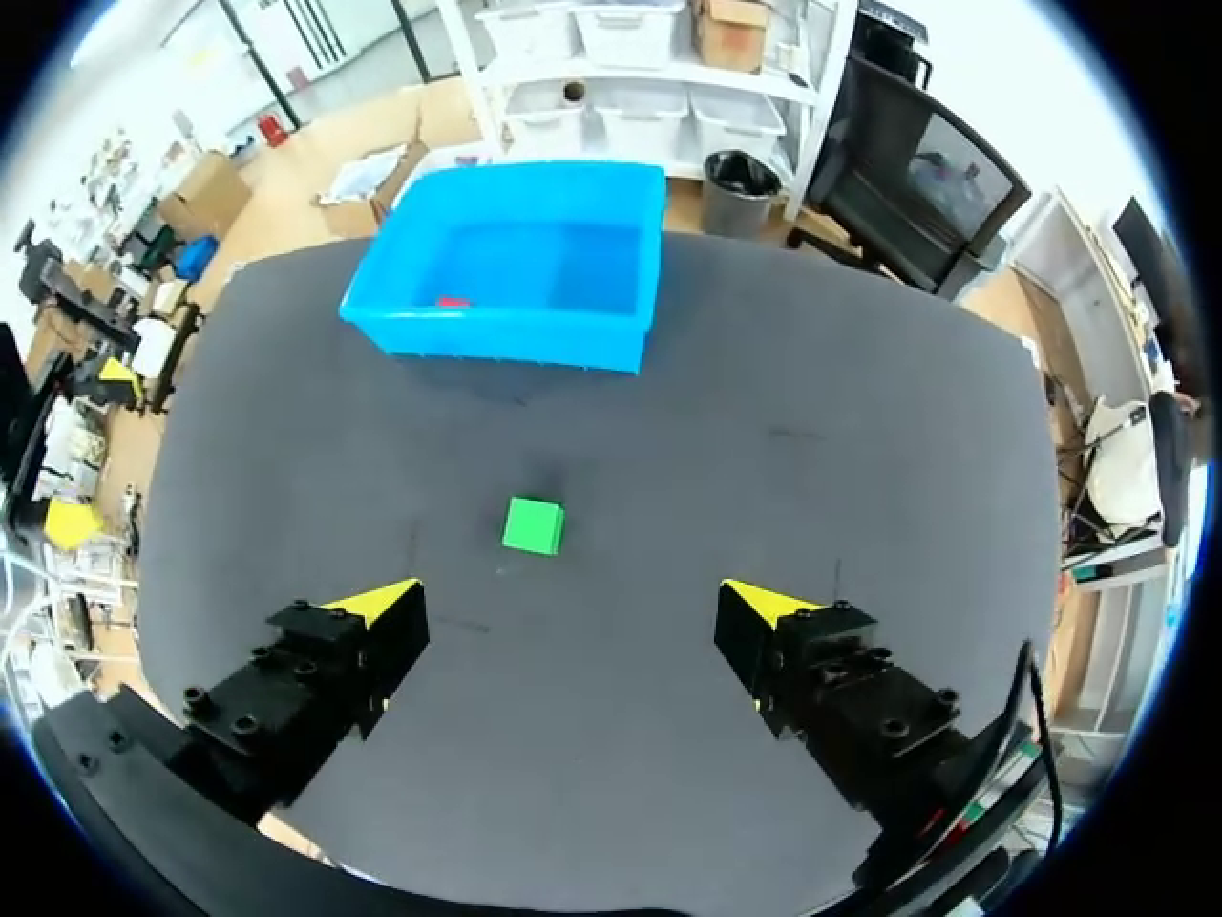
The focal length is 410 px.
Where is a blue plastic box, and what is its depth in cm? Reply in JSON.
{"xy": [527, 258], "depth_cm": 32.5}
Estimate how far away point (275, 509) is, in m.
0.278
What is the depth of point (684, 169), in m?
1.134
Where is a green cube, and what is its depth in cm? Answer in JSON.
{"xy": [531, 524], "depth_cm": 23.0}
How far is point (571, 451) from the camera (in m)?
0.271
